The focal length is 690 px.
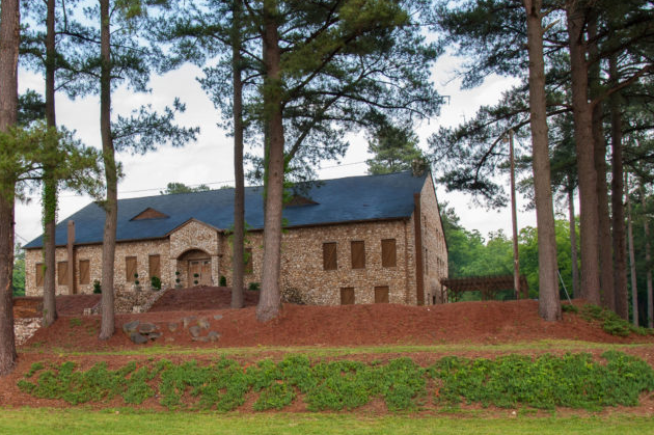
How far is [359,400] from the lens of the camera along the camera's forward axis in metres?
11.0

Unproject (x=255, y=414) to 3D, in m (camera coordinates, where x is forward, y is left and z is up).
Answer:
(10.80, 1.13, -3.13)

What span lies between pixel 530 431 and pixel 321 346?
302 inches

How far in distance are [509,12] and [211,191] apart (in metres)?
20.6

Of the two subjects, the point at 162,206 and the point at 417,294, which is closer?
the point at 417,294

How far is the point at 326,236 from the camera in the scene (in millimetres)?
29425

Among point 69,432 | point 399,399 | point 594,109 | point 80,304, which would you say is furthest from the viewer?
point 80,304

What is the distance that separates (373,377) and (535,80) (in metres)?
8.90

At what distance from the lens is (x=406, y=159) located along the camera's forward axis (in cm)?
5213

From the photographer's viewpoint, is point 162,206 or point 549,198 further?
point 162,206

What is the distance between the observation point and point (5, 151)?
1139 centimetres

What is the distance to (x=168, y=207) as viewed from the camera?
35403 millimetres

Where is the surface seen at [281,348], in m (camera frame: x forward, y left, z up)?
(14.90, 0.99, -2.84)

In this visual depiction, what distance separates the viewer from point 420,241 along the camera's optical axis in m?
28.5

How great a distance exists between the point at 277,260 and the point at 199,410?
801 cm

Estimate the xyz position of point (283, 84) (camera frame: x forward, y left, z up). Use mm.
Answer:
(18346, 1163, 3496)

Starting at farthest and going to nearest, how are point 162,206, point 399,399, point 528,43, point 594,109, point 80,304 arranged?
point 162,206 → point 80,304 → point 594,109 → point 528,43 → point 399,399

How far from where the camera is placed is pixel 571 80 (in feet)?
67.9

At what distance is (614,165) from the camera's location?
23.6 metres

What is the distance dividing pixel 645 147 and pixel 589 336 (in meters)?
19.3

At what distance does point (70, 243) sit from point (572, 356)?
1071 inches

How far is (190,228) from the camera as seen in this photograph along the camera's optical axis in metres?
31.2

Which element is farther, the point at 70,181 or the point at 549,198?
the point at 549,198
